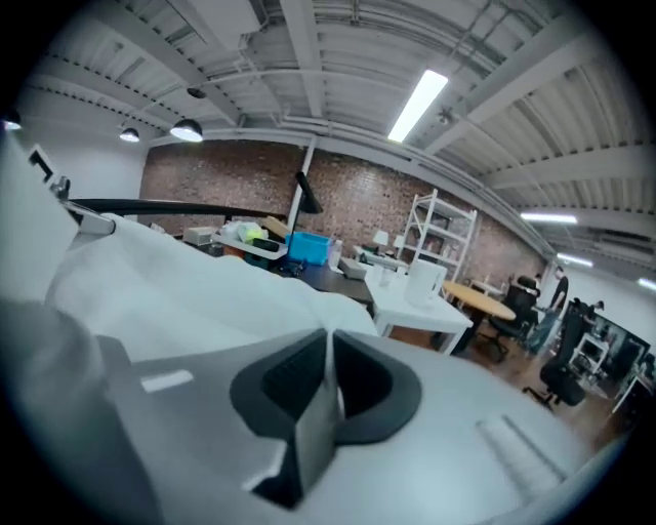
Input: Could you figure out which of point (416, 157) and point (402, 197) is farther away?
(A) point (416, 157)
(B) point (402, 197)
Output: (B) point (402, 197)
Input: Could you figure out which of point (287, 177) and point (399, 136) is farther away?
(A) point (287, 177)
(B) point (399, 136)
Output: (A) point (287, 177)
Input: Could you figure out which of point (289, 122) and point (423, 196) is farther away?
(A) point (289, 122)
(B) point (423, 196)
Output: (B) point (423, 196)
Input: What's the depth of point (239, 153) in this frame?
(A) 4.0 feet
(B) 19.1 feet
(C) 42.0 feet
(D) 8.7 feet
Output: (D) 8.7 feet
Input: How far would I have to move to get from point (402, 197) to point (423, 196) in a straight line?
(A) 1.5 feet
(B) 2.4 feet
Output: (A) 1.5 feet
